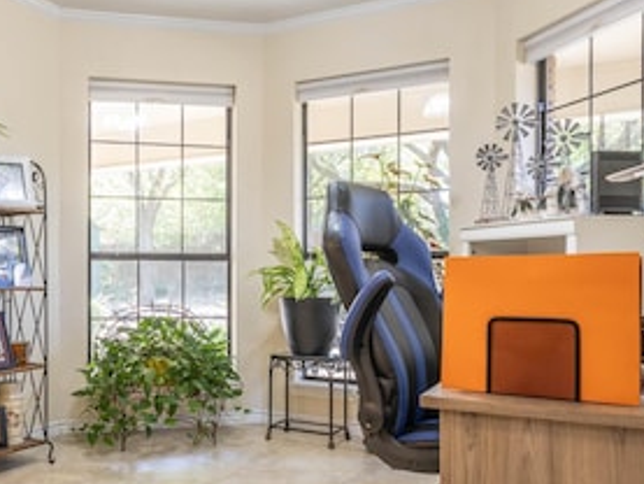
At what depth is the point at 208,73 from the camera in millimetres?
4255

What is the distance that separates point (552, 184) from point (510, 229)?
1.56 ft

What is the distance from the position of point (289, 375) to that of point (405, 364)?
208cm

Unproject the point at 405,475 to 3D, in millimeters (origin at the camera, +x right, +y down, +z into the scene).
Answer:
(385, 1152, 3353)

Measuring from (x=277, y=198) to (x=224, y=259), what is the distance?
521mm

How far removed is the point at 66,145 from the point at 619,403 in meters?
3.45

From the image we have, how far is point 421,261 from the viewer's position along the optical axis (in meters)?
2.43

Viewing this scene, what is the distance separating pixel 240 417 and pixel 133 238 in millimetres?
1341

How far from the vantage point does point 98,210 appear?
402cm

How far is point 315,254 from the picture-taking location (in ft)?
13.4

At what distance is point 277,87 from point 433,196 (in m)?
1.21

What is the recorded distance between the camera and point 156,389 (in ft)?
12.0

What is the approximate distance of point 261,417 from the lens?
4.26 meters

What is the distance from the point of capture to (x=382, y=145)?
4.24 meters

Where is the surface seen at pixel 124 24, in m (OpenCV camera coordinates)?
(-1.24, -1.34, 4.05)

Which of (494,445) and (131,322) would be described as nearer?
(494,445)

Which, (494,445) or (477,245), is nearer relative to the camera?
(494,445)

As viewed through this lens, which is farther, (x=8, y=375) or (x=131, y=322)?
(x=131, y=322)

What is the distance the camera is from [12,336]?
135 inches

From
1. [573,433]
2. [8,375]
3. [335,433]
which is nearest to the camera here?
[573,433]

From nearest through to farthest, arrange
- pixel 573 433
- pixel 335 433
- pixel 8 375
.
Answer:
pixel 573 433 < pixel 8 375 < pixel 335 433

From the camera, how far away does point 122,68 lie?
4.04 meters

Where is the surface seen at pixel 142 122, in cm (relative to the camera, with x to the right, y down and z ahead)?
(-116, -77, 419)
